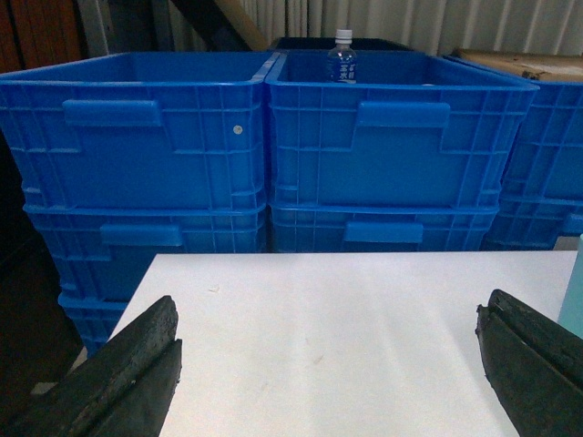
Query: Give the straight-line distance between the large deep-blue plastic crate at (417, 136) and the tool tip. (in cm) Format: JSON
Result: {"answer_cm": 40}
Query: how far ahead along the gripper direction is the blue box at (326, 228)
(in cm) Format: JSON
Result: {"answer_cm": 37}
